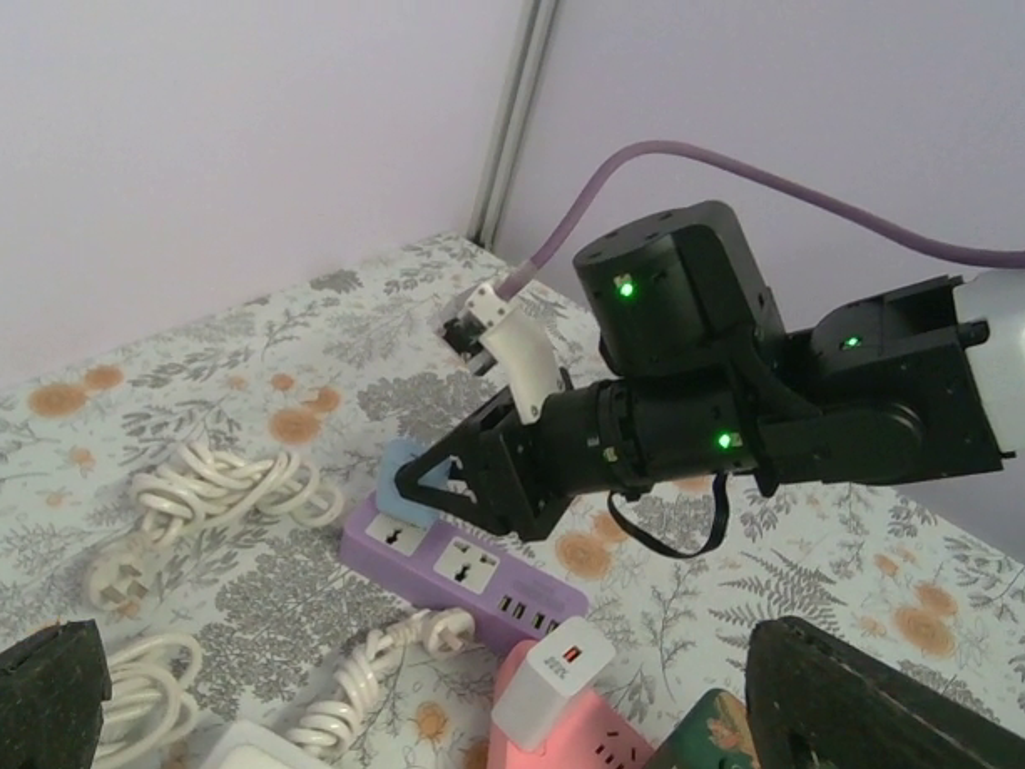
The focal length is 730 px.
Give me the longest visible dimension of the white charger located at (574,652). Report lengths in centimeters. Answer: Estimated 7.0 centimeters.
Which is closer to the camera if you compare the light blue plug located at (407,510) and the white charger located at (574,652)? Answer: The white charger is the nearer one.
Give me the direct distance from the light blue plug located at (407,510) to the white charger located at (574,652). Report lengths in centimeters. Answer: I get 14.5 centimeters.
